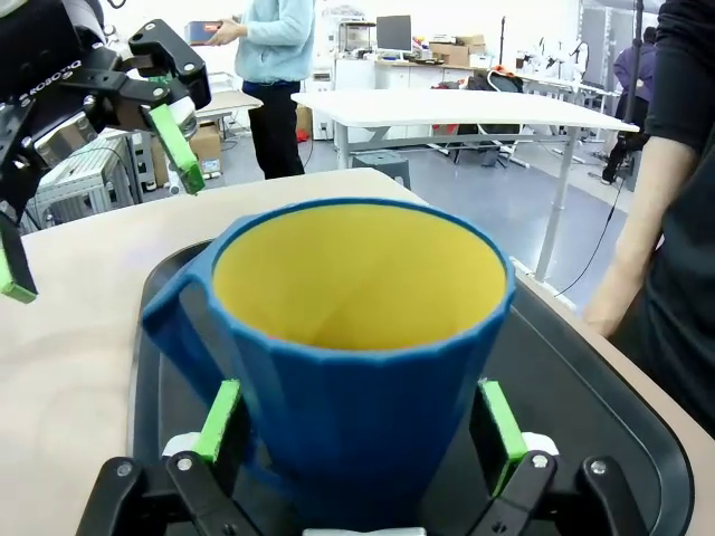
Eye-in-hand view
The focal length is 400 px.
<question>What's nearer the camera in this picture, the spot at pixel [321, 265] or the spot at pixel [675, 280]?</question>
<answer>the spot at pixel [321, 265]</answer>
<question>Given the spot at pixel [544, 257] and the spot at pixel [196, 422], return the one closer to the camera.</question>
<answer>the spot at pixel [196, 422]</answer>
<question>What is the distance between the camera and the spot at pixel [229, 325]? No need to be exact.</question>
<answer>0.08 m</answer>
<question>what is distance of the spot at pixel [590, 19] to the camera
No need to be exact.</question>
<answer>4.14 m</answer>
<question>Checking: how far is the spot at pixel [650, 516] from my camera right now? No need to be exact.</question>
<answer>0.13 m</answer>
